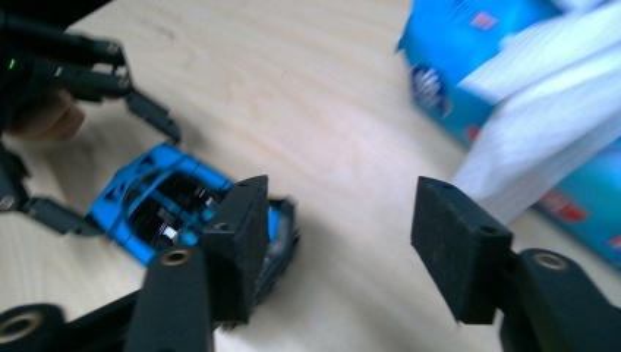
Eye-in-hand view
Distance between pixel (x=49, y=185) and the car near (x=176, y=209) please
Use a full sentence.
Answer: The vector from pixel (x=49, y=185) to the car near (x=176, y=209) has a length of 150 millimetres.
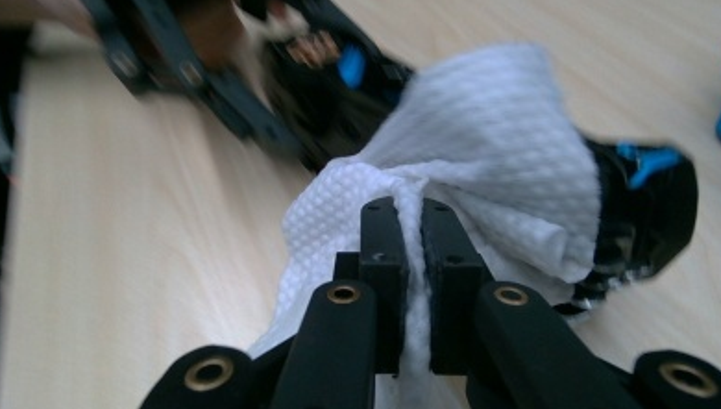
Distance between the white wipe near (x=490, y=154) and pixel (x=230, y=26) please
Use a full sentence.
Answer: The vector from the white wipe near (x=490, y=154) to pixel (x=230, y=26) has a length of 194 millimetres.
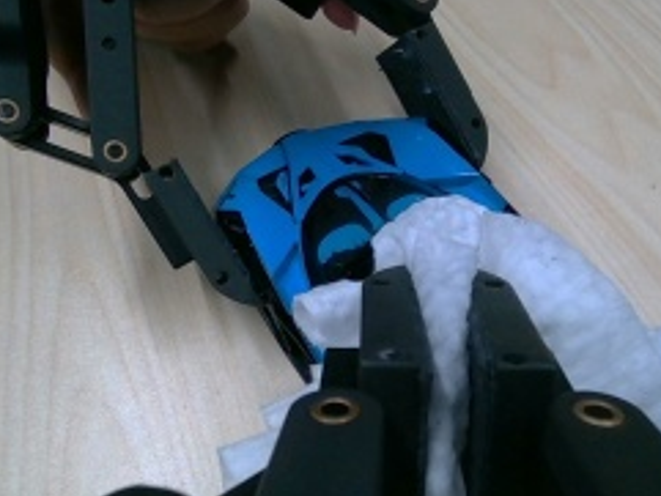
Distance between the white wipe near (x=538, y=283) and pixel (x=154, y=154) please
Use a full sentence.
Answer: The vector from the white wipe near (x=538, y=283) to pixel (x=154, y=154) has a length of 144 millimetres.
